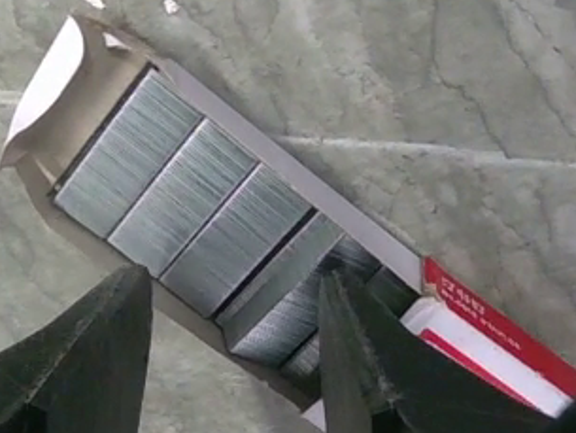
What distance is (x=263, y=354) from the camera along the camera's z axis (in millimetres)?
166

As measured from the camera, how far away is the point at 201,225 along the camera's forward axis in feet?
0.513

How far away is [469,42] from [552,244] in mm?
42

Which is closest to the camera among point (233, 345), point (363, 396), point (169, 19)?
point (363, 396)

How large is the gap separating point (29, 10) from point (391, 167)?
7.3 cm

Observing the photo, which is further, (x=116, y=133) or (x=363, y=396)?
(x=116, y=133)

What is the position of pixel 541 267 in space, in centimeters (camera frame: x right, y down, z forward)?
(4.8, 0.9, 15.7)

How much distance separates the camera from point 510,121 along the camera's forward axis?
146 millimetres

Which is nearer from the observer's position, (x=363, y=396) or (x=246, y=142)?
(x=363, y=396)

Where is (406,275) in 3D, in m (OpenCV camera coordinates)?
(0.022, 0.011, 0.157)

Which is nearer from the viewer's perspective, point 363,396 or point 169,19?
point 363,396

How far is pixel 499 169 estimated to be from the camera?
0.150 m

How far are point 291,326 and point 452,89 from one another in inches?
2.16

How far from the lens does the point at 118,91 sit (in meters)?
0.151

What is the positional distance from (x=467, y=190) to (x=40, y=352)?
8.5cm

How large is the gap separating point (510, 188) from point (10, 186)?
0.098 metres

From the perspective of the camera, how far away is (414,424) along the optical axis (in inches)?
2.95

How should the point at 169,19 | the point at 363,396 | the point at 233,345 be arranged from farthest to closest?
the point at 233,345 → the point at 169,19 → the point at 363,396

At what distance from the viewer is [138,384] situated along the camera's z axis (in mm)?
131

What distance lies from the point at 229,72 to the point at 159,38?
1.4 cm

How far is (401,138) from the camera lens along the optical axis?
150mm

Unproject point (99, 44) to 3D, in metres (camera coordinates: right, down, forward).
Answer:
(-0.035, -0.032, 0.149)

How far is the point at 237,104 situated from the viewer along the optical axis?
0.150 m
